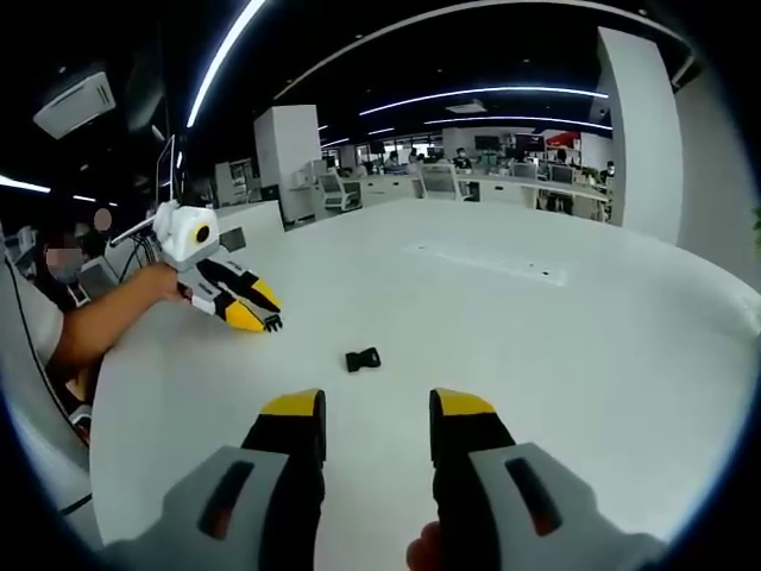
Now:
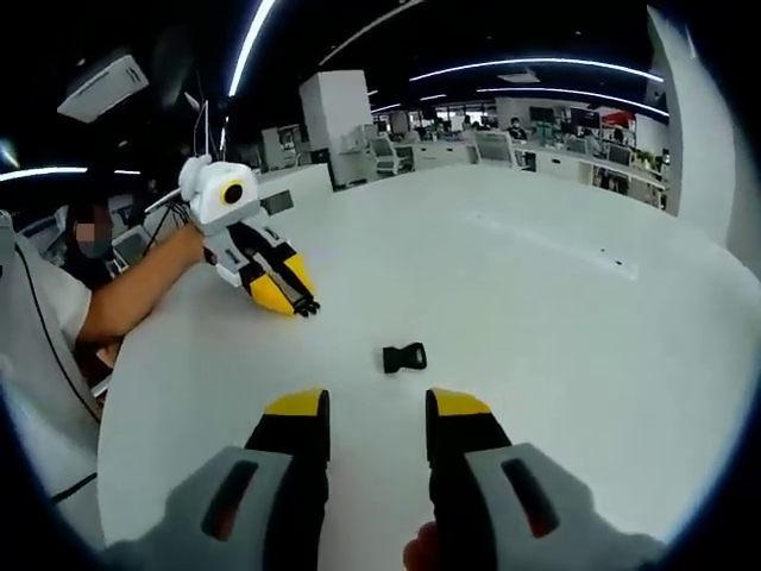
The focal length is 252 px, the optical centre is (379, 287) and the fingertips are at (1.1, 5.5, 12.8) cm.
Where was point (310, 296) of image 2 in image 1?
[278, 312]
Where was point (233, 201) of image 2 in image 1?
[202, 240]
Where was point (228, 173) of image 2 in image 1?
[198, 216]
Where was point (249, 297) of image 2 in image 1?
[221, 322]
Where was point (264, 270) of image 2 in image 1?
[234, 297]
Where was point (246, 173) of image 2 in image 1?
[212, 215]
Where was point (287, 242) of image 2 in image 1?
[249, 270]
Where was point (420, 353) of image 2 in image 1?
[375, 355]
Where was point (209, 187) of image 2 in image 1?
[184, 229]
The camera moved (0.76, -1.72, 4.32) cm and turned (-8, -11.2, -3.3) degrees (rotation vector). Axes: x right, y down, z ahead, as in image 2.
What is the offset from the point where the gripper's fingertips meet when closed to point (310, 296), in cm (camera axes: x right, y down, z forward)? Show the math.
In image 1: (278, 312)
Lens distortion: too large to triangulate
Depth by eye ≈ 23.9 cm
Right of the camera ≈ -6.7 cm
Down from the camera ≈ 0.9 cm
Offset = (right, down, depth) - fingertips = (-6.7, 0.9, 23.9) - (1.1, 5.5, 12.8) = (-7.8, -4.6, 11.1) cm
Between the fingers? no
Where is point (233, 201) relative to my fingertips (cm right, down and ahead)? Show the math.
In image 1: (202, 240)
Lens distortion: too large to triangulate
Depth by eye ≈ 22.0 cm
Right of the camera ≈ -15.2 cm
Down from the camera ≈ -9.0 cm
Offset = (right, down, depth) - fingertips = (-15.2, -9.0, 22.0) - (1.1, 5.5, 12.8) = (-16.3, -14.5, 9.2) cm
Between the fingers? no
